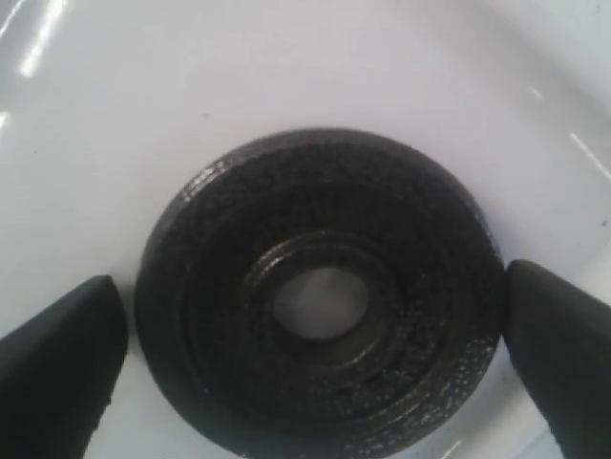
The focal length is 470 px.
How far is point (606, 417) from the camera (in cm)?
7.6
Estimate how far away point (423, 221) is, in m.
0.10
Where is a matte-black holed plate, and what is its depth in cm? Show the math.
Position in the image: (220, 287)
Endpoints: (135, 294), (501, 294)
Size in pixels = 501 − 135 = 366 px
True size ≈ 8.1 cm
Distance = focal length × true size / size in pixels = 470 × 8.1 / 366 = 10.4 cm
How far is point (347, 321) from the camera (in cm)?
11.9
